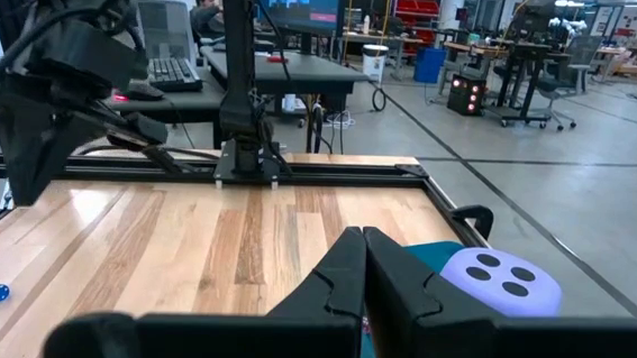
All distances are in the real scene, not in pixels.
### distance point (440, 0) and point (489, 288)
5742 mm

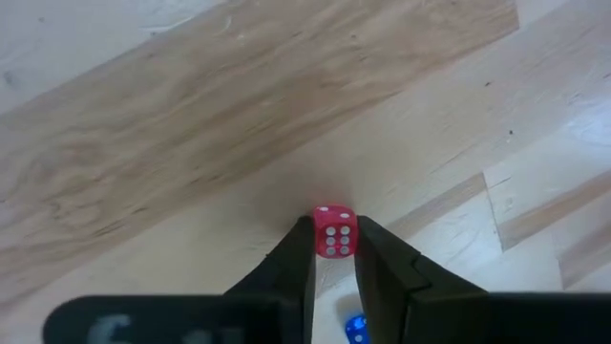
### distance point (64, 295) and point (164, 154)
59 mm

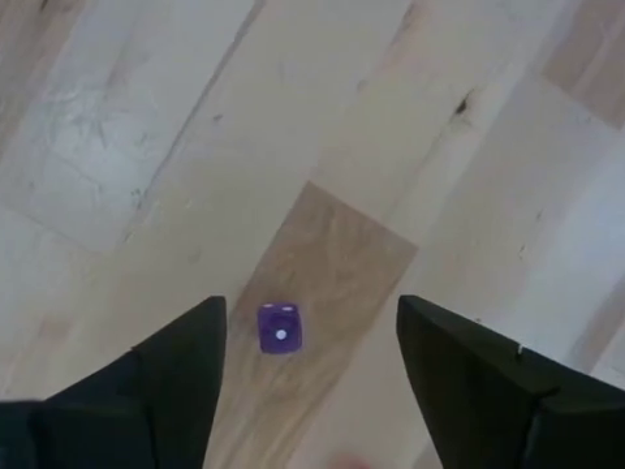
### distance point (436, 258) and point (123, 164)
111 mm

